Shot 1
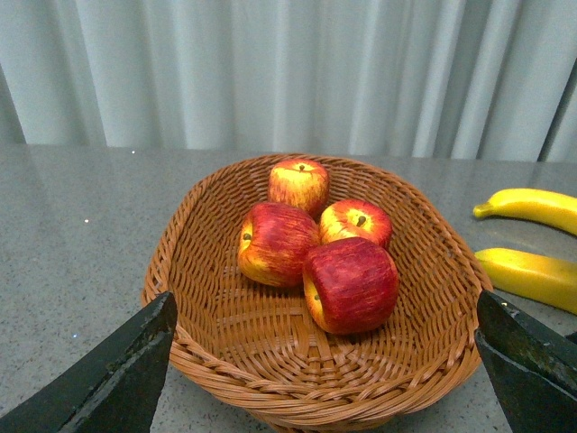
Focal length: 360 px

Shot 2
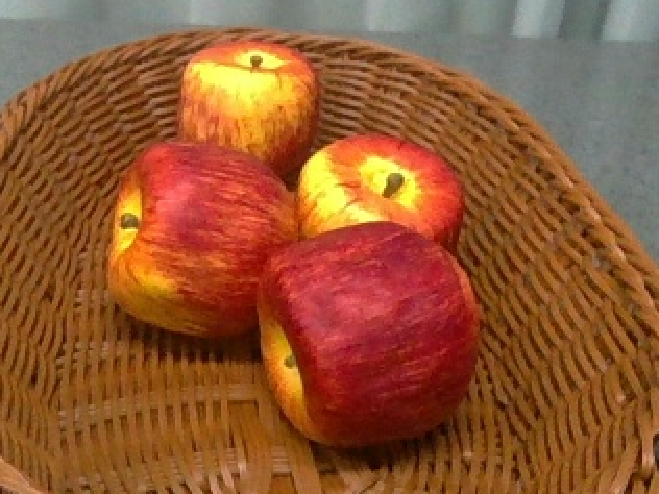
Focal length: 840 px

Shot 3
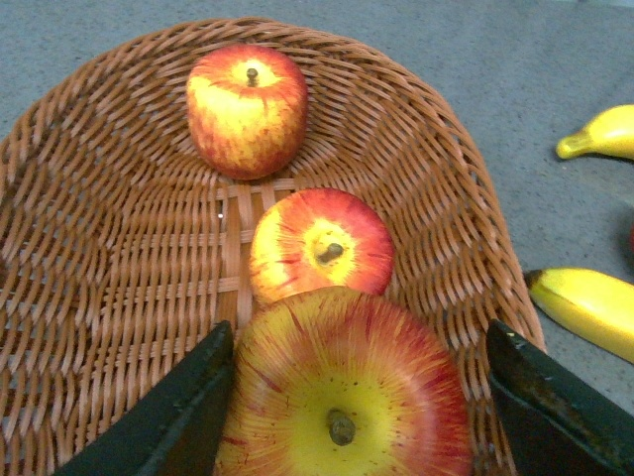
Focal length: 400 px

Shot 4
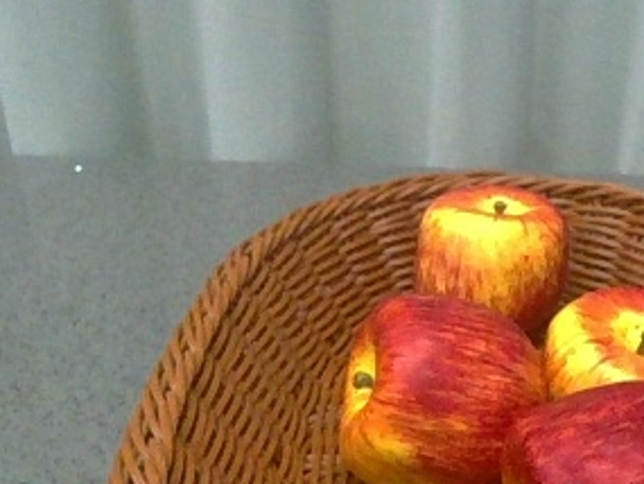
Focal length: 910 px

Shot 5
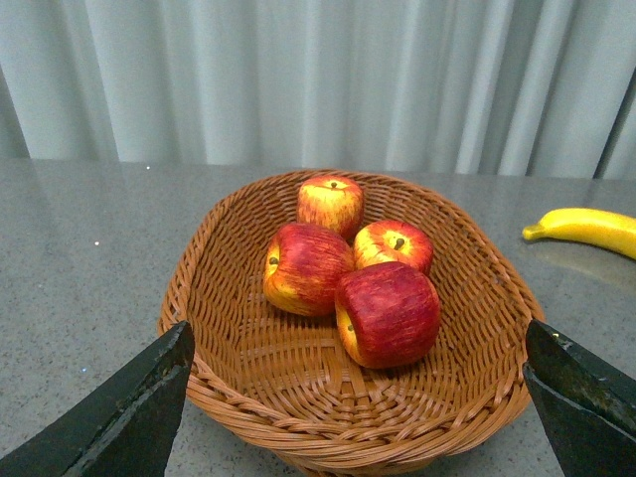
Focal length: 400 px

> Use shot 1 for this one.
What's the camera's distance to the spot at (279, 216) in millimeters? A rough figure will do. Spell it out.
Two hundred eighty-eight millimetres.
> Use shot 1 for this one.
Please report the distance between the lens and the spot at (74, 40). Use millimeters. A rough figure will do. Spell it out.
Five hundred ninety-eight millimetres.
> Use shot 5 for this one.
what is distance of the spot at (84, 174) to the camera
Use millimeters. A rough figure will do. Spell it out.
Six hundred fifteen millimetres.
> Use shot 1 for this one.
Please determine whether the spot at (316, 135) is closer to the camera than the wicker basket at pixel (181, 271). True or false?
False.
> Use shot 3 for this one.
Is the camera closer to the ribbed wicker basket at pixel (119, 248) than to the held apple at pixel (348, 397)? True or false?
False.
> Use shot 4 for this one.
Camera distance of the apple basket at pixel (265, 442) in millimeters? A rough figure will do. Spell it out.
Three hundred thirty millimetres.
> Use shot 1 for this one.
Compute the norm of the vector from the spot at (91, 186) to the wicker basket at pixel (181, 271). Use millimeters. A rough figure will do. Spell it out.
Three hundred thirty-three millimetres.
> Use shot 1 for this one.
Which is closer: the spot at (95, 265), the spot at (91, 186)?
The spot at (95, 265).
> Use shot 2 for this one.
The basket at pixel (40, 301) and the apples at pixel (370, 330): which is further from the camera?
The basket.
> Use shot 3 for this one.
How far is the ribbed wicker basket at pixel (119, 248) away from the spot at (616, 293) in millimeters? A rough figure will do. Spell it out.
Two hundred seventy-five millimetres.
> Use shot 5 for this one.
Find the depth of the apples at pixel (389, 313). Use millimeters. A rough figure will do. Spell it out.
Two hundred thirty-five millimetres.
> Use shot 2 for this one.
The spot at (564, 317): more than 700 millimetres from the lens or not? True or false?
False.
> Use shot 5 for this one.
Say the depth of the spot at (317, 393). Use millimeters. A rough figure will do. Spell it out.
Two hundred fifty-four millimetres.
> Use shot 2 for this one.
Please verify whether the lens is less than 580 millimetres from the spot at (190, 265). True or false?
True.
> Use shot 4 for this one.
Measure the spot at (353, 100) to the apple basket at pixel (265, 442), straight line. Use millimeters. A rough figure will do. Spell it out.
Four hundred seventeen millimetres.
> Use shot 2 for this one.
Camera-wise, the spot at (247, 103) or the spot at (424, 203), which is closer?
The spot at (424, 203).
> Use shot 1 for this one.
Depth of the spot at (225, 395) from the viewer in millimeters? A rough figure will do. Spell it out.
One hundred sixty-six millimetres.
